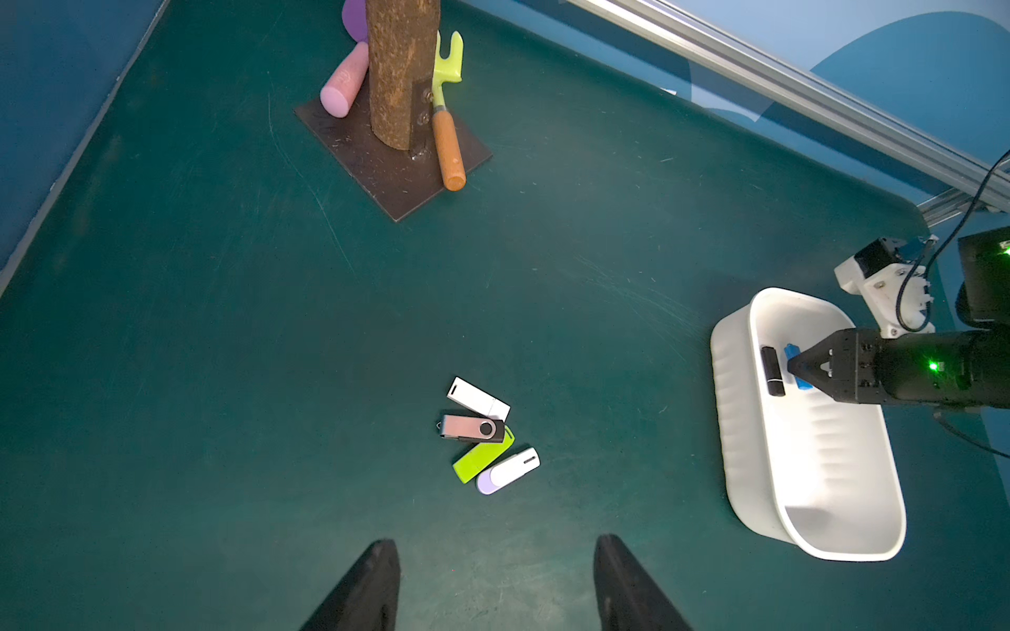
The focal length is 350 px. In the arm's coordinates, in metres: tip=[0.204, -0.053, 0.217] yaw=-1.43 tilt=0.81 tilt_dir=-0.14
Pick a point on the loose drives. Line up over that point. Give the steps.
Loose drives: at (481, 437)
Where the gripper would land: (427, 474)
Offset right in the picture ≈ 0.042 m
Offset up in the picture ≈ 0.026 m
Picture right, in the arm's axes = (cos(yaw), sin(yaw)) = (cos(-1.43), sin(-1.43)) = (0.140, -0.990)
Picture up, in the arm's axes = (-sin(yaw), cos(yaw)) = (0.990, 0.140)
Move = offset right · picture right + offset up · picture up = 0.042 · (0.140, -0.990) + 0.026 · (0.990, 0.140) = (0.032, -0.038) m
Goal = tip + move = (0.204, -0.053) + (0.032, -0.038) = (0.236, -0.091) m
Distance to move = √(0.032² + (-0.038)²) = 0.050 m
Lined up before moving (within 0.02 m)? 0.050 ≥ 0.02, so no
